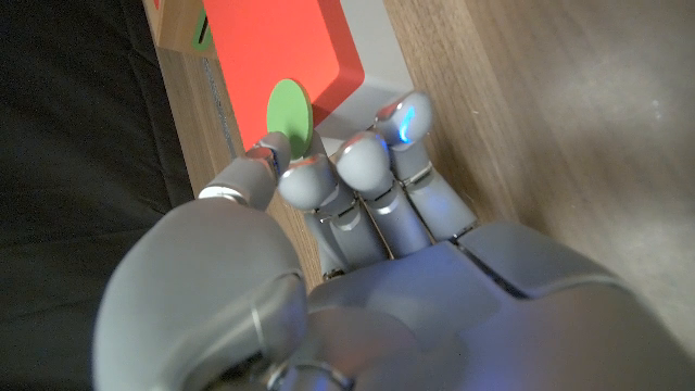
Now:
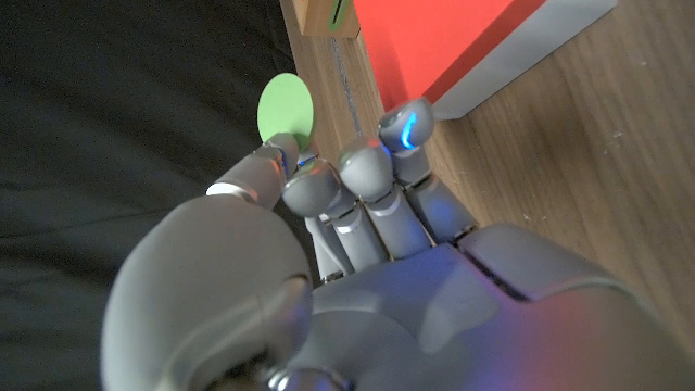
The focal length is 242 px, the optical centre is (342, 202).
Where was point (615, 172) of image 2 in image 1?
hidden
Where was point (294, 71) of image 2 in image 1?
[162, 85]
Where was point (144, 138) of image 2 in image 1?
out of view
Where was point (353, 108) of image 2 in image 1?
[228, 134]
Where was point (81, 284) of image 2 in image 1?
out of view
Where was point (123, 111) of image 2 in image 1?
out of view
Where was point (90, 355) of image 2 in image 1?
out of view
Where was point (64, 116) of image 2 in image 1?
out of view
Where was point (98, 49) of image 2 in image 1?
out of view
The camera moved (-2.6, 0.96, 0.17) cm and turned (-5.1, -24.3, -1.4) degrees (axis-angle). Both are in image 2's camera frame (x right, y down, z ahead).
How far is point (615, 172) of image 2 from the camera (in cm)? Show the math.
Match in image 1: hidden, so can't triangulate
Depth ≈ 14.1 cm
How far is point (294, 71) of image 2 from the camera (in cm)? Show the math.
Match in image 1: (162, 85)
Lens distortion: small, but non-square pixels can throw off triangulation
Depth ≈ 73.6 cm
